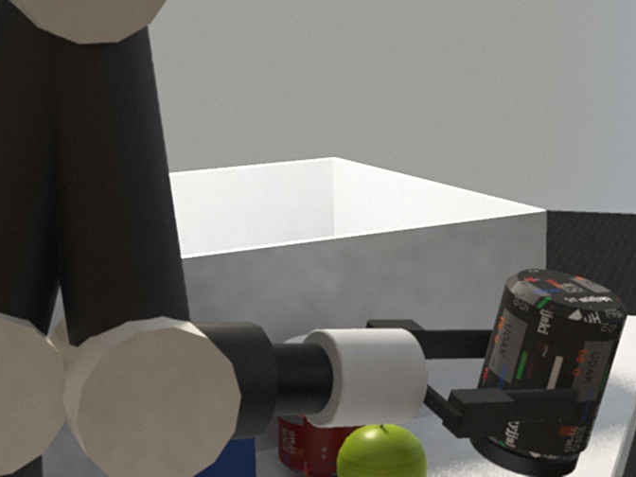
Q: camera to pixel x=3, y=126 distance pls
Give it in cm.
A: Roughly 67.3 centimeters.
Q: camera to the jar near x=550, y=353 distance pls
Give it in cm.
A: Roughly 81.6 centimeters.
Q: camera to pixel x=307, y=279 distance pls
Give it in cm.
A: Roughly 104.6 centimeters.
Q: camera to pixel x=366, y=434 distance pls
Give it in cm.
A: Roughly 91.9 centimeters.
